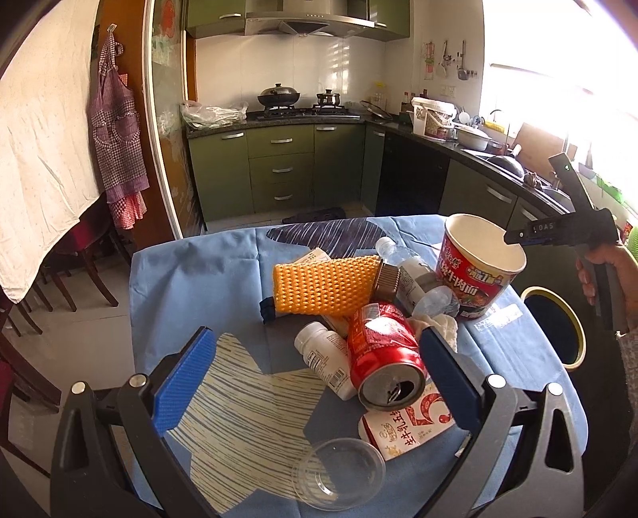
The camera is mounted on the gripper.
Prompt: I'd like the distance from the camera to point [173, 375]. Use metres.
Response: 0.070 m.

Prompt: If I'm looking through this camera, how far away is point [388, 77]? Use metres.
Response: 1.791 m.

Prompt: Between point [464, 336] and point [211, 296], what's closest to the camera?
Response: Point [464, 336].

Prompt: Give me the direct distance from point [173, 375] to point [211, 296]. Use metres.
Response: 0.287 m.

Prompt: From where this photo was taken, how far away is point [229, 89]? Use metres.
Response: 1.606 m.

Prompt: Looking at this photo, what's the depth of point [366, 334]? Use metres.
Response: 0.197 m.

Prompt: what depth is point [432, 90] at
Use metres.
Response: 1.444 m.

